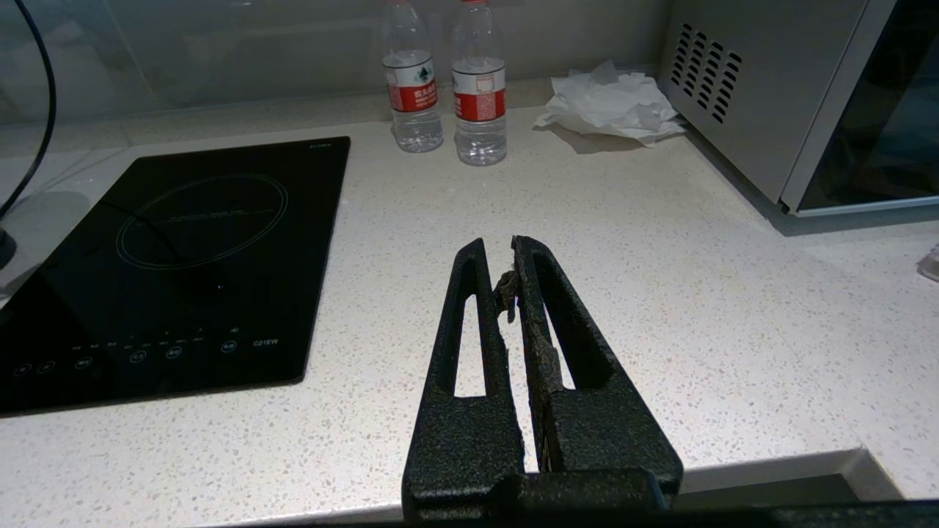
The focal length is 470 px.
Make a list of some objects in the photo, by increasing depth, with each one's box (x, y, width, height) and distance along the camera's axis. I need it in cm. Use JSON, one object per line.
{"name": "silver microwave oven", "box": [658, 0, 281, 216], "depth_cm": 41.2}
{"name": "black induction cooktop", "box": [0, 138, 350, 276], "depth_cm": 49.5}
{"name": "clear plastic water bottle", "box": [453, 0, 54, 166], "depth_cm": 56.1}
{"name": "clear plastic water bottle", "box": [381, 0, 62, 153], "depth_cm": 59.8}
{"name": "crumpled white tissue", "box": [535, 61, 149, 85], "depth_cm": 68.5}

